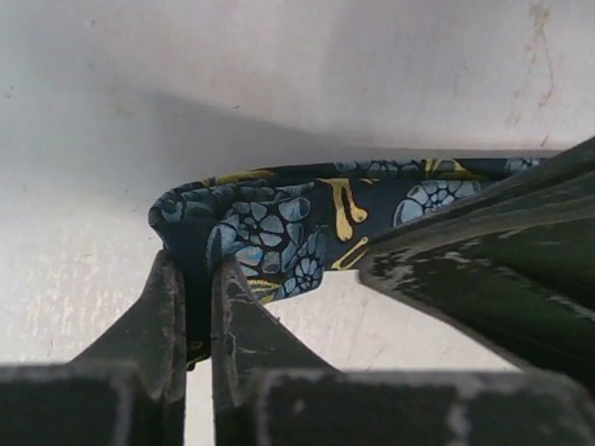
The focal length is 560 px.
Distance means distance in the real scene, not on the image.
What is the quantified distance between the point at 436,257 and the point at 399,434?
4.99 inches

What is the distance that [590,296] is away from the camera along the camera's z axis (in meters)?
0.146

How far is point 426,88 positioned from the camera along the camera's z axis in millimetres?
222

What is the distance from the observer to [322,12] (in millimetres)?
194

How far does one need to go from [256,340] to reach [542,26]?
8.15 inches

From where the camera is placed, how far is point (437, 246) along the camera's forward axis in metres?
0.155

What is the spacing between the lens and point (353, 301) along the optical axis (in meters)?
0.237

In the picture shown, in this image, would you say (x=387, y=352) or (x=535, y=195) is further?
(x=387, y=352)

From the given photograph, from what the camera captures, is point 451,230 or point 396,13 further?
point 396,13

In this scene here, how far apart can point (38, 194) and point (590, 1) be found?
0.231 m

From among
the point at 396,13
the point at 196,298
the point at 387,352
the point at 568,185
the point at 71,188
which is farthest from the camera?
the point at 387,352

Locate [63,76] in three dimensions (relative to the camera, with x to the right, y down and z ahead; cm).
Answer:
(-7.2, -4.5, 16.2)

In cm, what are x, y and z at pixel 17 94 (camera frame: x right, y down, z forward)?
(-8.4, -3.9, 15.7)

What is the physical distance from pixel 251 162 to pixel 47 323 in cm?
8.9

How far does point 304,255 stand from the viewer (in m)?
0.174

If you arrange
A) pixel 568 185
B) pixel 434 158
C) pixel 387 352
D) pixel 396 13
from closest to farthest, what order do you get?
pixel 568 185
pixel 396 13
pixel 434 158
pixel 387 352

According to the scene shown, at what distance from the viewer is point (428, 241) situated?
0.156 metres

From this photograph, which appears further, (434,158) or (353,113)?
(434,158)

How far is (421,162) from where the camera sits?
22.4cm

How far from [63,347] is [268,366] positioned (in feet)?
0.441

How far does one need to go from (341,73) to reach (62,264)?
118mm

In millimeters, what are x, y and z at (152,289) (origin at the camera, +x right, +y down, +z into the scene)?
(-28, 13, 107)

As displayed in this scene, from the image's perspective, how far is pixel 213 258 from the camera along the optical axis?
13.6 cm
